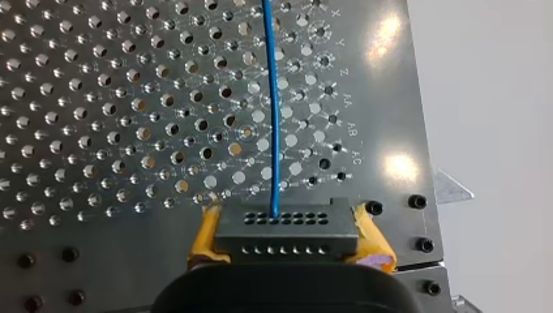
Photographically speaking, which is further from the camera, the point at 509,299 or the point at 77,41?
the point at 509,299

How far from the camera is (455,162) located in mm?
289

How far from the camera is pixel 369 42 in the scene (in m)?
0.270

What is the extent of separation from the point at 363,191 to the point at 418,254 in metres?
0.058

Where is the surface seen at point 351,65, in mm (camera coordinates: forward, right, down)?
(270, 50, -70)

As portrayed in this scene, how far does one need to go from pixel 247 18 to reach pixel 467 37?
16.0cm

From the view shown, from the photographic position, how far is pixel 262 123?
0.270m

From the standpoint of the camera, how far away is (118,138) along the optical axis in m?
0.272

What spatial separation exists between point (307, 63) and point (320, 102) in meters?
0.028

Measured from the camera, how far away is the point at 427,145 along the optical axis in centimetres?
27.1

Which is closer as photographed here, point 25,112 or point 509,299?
point 25,112

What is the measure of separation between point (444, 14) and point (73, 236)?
1.000ft

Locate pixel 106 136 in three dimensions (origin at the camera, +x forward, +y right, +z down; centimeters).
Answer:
(27.0, -11.8, -2.1)

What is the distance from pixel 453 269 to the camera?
0.957 ft

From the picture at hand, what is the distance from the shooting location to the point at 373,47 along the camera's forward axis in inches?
10.62

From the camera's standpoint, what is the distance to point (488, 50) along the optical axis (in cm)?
28.7

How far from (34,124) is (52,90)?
0.087ft

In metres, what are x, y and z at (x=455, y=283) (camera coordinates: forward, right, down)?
(0.293, 0.132, 0.086)

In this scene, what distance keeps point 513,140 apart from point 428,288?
0.126m

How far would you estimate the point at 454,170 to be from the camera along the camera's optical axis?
28.9cm
